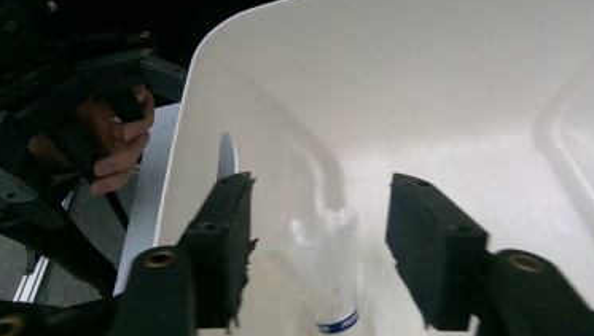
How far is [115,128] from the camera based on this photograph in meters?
0.27

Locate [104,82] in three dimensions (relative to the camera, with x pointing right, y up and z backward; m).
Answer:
(-0.123, 0.055, -0.217)

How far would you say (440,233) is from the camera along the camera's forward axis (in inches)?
2.90

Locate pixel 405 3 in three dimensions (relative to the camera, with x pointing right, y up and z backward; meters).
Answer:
(0.061, 0.093, -0.198)

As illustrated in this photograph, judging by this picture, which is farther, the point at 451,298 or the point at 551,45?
the point at 551,45

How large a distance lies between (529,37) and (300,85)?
0.14 meters

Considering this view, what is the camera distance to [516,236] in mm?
236

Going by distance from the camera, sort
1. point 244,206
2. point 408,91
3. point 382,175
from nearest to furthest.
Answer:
point 244,206 < point 408,91 < point 382,175

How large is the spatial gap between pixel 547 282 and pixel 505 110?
9.46 inches

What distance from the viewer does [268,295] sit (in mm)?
193

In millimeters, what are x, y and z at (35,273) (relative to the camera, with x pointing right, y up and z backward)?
(-915, -368, -1168)

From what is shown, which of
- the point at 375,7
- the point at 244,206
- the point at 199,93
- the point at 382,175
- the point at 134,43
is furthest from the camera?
the point at 382,175

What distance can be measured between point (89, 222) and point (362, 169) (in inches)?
48.99

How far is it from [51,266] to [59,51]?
50.55 inches

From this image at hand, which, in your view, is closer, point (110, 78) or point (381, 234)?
point (110, 78)

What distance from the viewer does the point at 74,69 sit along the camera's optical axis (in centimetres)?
20.9

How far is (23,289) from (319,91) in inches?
54.61

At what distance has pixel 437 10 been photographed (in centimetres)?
20.3

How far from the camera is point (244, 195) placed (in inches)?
3.60

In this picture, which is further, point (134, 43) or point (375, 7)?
point (134, 43)

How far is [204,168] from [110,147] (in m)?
0.15

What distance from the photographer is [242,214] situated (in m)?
0.09

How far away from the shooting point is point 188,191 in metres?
0.15
